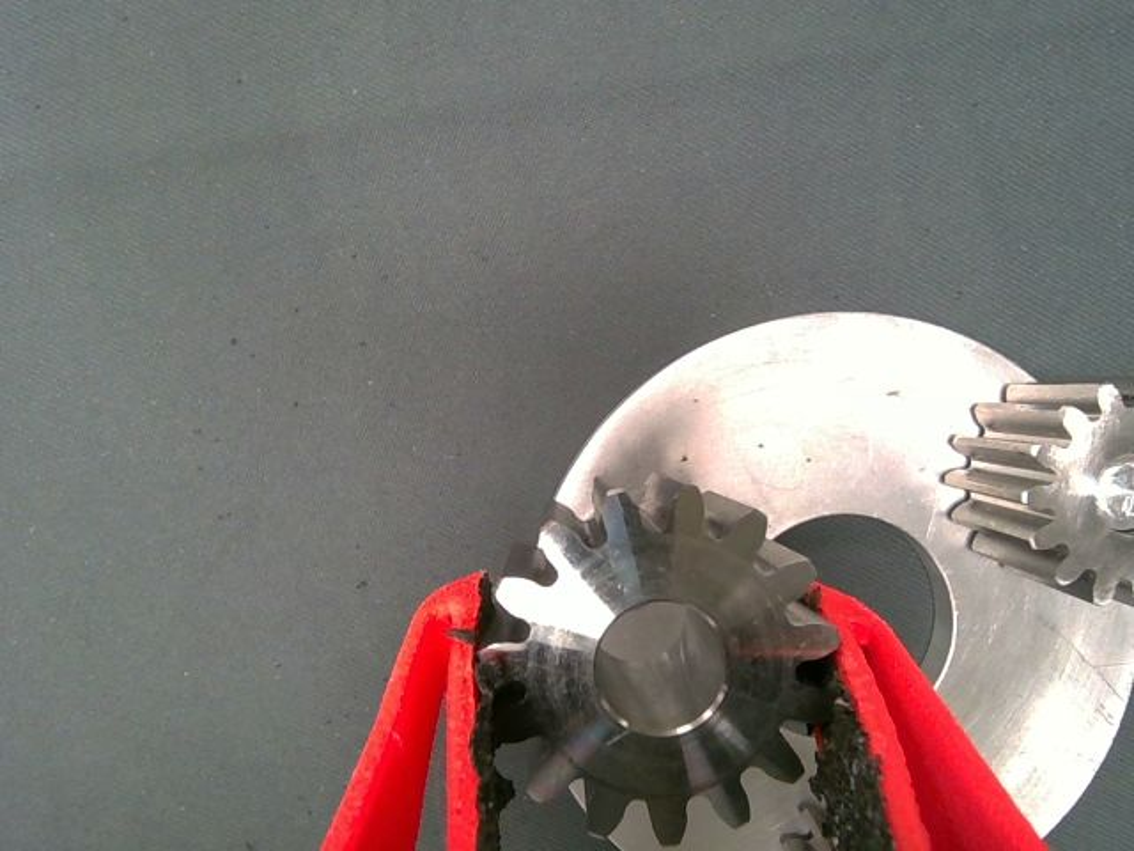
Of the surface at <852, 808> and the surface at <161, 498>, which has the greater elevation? The surface at <852, 808>
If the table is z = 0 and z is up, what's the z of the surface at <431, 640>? 7.5 centimetres
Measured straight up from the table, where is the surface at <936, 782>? 9.1 centimetres
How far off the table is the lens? 15.5 centimetres
